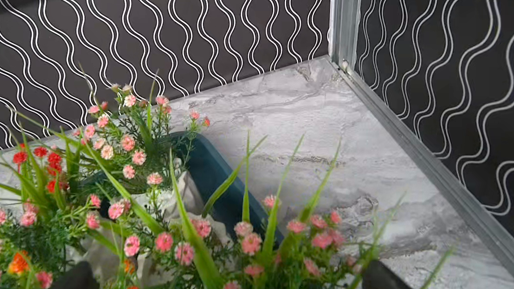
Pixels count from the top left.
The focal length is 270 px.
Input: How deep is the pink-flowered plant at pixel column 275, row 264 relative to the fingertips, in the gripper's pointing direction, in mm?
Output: About 38 mm
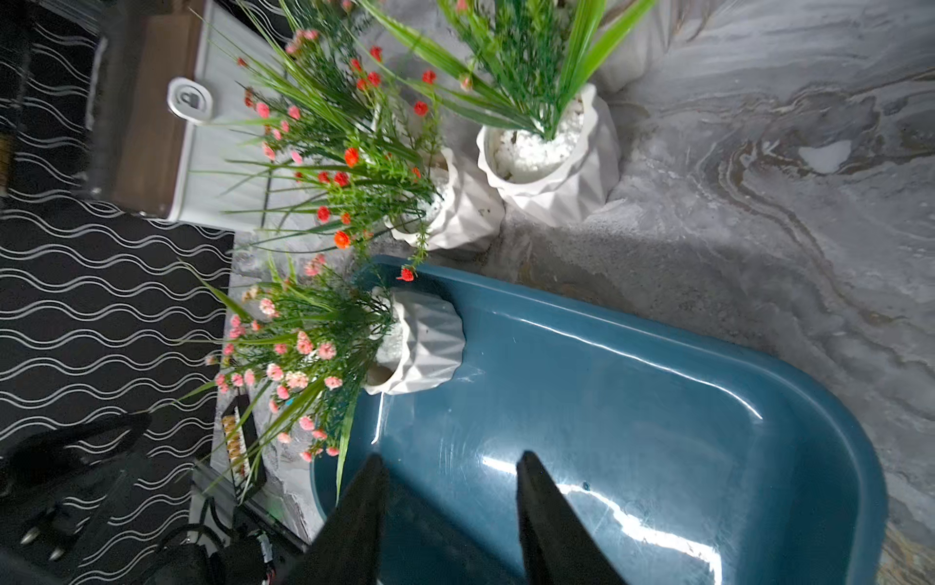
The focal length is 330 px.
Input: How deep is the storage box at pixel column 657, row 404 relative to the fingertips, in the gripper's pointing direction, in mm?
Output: About 110 mm
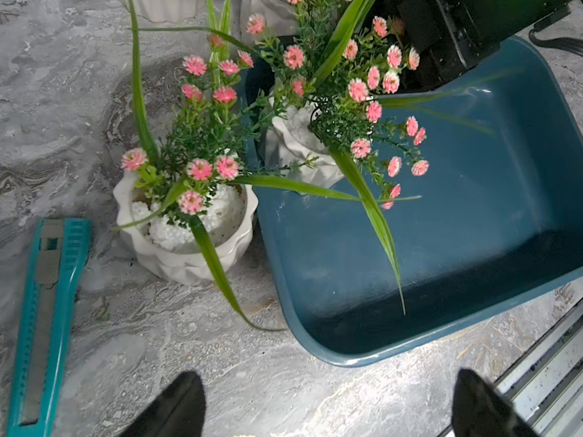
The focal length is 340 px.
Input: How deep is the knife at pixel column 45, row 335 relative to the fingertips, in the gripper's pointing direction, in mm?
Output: About 104 mm
